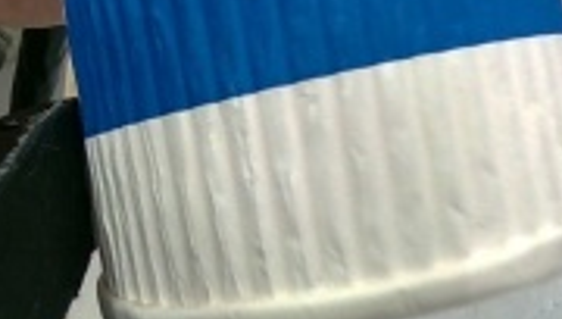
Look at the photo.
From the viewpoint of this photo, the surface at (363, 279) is 8.3 cm away.
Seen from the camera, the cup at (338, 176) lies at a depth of 8.4 cm.
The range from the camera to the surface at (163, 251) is 9.3 cm.
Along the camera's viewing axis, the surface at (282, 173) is 8.5 cm out.
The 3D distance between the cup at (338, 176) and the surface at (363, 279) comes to 1.3 cm.
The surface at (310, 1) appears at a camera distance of 8.5 cm.
